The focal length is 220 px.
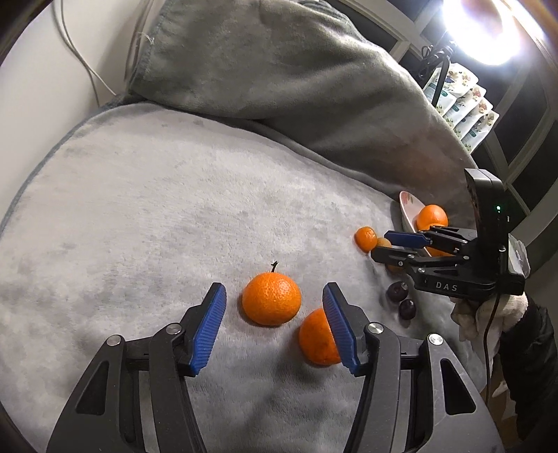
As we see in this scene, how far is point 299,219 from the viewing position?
21.1 centimetres

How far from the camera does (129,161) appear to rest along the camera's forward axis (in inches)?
6.26

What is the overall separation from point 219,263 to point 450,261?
0.661ft

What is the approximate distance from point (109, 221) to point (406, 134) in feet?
1.26

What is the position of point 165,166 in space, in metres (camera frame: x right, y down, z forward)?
(-0.102, -0.061, 0.174)

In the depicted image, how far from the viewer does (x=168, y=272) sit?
0.12 meters

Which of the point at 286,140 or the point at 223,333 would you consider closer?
the point at 223,333

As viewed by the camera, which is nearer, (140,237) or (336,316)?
(336,316)

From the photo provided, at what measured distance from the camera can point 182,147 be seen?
0.652 ft

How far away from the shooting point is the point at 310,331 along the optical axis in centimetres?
12.2

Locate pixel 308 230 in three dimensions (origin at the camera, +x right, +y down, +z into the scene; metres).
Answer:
(0.033, -0.001, 0.207)

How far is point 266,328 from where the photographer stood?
5.15 inches

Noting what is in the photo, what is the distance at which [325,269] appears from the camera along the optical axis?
0.611 ft

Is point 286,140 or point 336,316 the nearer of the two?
point 336,316

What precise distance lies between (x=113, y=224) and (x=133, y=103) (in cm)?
19.6

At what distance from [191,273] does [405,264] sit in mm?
190

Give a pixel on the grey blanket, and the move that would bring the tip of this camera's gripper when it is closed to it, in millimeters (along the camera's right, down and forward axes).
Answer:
(146, 216), offset (-95, -46, 9)

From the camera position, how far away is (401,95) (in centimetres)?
22.5
